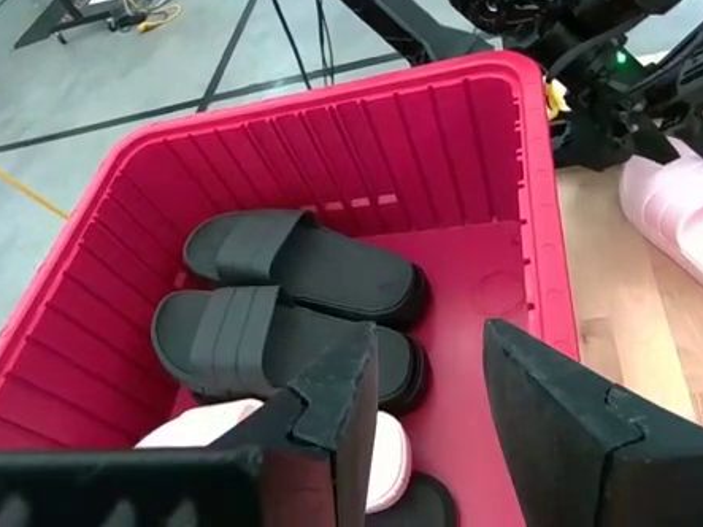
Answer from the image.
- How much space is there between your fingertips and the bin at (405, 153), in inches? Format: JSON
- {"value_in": 17.3}
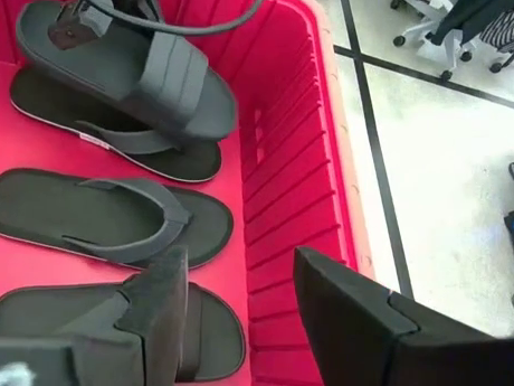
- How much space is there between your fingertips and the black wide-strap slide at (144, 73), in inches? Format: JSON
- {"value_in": 11.2}
